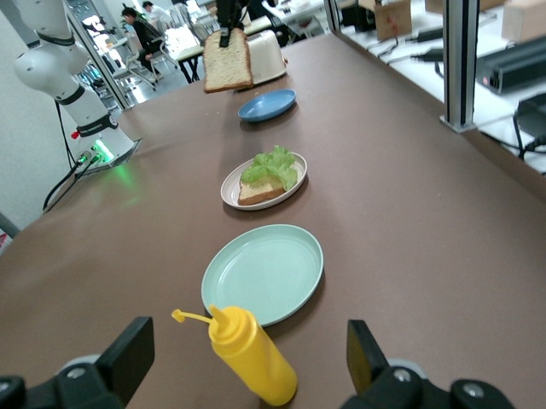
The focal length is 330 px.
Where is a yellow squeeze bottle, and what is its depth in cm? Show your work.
Position in the image: (240, 341)
Endpoints: (225, 362), (259, 325)
Apparent span = sqrt((259 - 225)**2 + (362 - 325)**2) = 50 px
Actual span ~ 4.8 cm
Depth = focal length * actual span / apparent span = 330 * 4.8 / 50 = 31.7 cm
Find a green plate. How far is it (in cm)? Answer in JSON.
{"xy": [266, 273], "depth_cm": 52.8}
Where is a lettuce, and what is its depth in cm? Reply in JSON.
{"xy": [275, 164], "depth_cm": 71.7}
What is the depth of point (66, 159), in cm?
121.3
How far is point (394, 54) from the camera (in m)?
1.145
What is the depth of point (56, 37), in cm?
95.0
